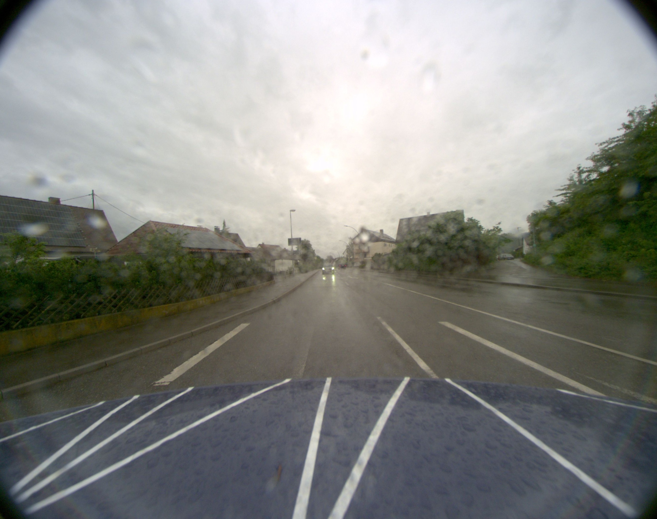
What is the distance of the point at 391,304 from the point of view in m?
8.49

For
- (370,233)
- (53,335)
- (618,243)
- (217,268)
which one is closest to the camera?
(53,335)

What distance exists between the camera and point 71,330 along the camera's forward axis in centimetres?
499

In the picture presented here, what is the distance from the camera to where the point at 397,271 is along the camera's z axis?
2764cm

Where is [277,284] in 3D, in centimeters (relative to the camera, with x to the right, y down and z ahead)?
(-386, 165, 1701)

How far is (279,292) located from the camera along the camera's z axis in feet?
40.0

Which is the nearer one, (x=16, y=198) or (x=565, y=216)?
(x=565, y=216)

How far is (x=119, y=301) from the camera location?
5.88 m

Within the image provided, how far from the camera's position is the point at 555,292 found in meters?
9.75

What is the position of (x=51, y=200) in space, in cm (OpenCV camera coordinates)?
(-2673, -595, 2215)

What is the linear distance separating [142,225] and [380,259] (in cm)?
3064

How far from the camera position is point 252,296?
11299 millimetres

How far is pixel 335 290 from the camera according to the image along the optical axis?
13.2 m

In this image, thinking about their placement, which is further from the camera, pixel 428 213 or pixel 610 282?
pixel 428 213

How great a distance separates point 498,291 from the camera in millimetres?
10818

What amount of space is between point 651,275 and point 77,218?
132 feet

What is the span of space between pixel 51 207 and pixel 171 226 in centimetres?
1402

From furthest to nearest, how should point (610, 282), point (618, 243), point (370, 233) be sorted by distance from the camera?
point (370, 233), point (618, 243), point (610, 282)

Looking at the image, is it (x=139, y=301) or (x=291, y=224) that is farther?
(x=291, y=224)

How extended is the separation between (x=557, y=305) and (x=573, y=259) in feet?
31.0

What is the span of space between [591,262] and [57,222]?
39.6m

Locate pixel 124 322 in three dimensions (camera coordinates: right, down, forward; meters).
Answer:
(-5.22, 1.53, 5.86)

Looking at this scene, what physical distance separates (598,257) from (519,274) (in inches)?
178
